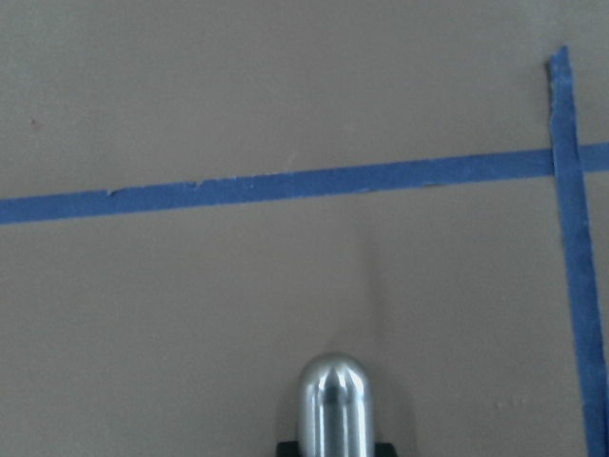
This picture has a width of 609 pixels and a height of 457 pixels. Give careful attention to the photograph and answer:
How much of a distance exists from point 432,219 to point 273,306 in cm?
6.6

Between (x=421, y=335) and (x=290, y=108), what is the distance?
96 millimetres

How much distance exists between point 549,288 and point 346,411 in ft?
0.271

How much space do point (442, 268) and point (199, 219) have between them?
0.299 ft

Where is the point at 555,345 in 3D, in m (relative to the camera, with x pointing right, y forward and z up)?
(0.087, 0.154, -0.040)

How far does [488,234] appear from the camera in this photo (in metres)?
0.158

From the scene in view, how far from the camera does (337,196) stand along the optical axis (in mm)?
163

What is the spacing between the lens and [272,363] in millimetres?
161

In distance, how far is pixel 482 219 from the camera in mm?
158

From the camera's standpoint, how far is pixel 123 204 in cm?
16.9

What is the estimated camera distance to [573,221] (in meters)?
0.156

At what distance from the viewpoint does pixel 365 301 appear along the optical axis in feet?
0.524

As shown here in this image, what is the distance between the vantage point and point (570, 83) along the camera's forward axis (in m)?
0.159

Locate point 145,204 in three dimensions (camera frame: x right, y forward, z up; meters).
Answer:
(-0.061, 0.168, 0.010)

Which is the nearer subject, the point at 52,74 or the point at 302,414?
the point at 302,414

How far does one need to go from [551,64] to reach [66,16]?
18.6cm

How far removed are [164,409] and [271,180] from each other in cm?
9.4

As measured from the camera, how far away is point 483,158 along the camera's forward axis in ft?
0.524

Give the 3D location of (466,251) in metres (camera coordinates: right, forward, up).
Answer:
(0.058, 0.158, -0.007)
